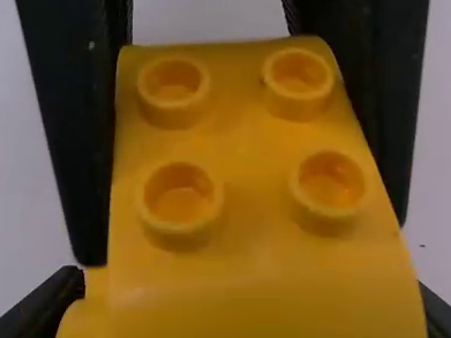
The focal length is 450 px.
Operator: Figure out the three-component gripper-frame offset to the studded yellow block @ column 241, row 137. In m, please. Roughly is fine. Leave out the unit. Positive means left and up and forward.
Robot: 0.00, 0.04, -0.02
